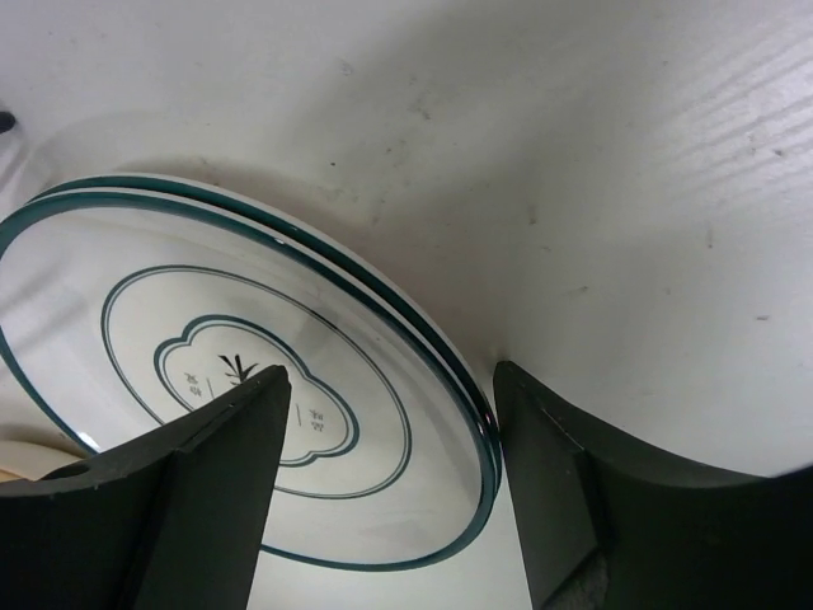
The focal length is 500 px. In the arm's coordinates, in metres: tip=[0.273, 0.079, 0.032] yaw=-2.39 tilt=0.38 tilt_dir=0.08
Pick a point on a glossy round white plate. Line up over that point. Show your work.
Glossy round white plate: at (381, 381)
Going straight down, the gripper lands at: (392, 372)
Error right in the image ≈ -0.004 m
Error up in the image ≈ -0.006 m
Image right, in the arm's axes = (cos(yaw), sin(yaw)) = (cos(-2.39), sin(-2.39)) = (-0.731, -0.683)
Image up, in the arm's axes = (-sin(yaw), cos(yaw)) = (0.683, -0.731)
Move = error right * image right + error up * image up = -0.004 * (-0.731, -0.683) + (-0.006) * (0.683, -0.731) = (-0.001, 0.007) m
Goal = tip + move = (0.273, 0.079) + (-0.001, 0.007) = (0.272, 0.086) m
Distance to move = sqrt((-0.001)^2 + 0.007^2) = 0.007 m
Lined up to begin with (within 0.02 m)? 0.007 < 0.02, so yes
